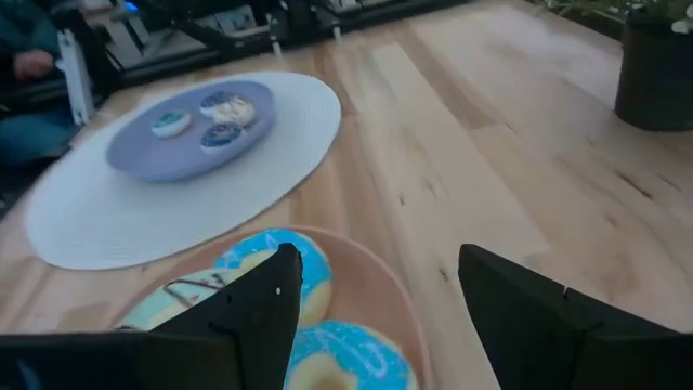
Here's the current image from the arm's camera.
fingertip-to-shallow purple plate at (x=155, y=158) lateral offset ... 22.6 centimetres left
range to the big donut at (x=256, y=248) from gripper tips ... 13.4 centimetres
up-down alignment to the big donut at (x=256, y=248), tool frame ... 5.3 centimetres down
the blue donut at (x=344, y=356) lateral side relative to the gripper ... Left
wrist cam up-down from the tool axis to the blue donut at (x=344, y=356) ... 6.8 centimetres down
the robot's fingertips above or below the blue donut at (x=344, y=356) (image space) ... Above
